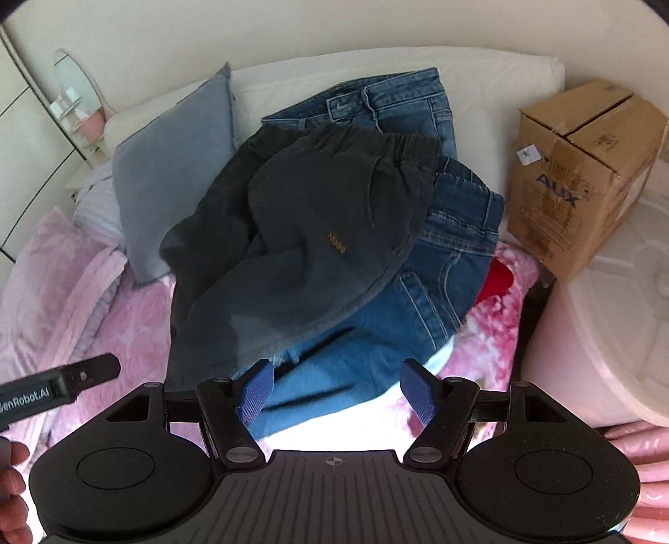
### The red cloth at [494, 283]: how much farther than the cardboard box at [581, 166]? In metres, please.
0.168 metres behind.

### What depth does the camera see the surface at [255, 68] at? In metres, please.
Roughly 0.509 metres from the viewpoint.

### Along the viewing direction, how far away is the surface at [441, 350]? In metres, please.
0.370 metres or so.

